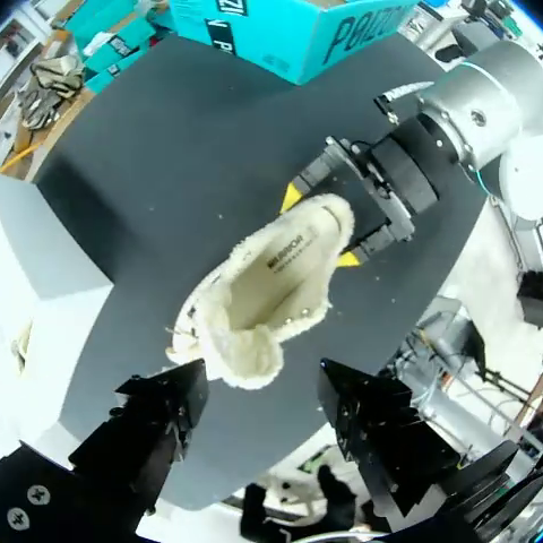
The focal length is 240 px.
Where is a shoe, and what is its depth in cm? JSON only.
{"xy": [274, 283], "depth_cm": 28.0}
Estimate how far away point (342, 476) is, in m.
1.178
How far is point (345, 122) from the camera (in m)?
0.282
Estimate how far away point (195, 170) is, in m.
0.277
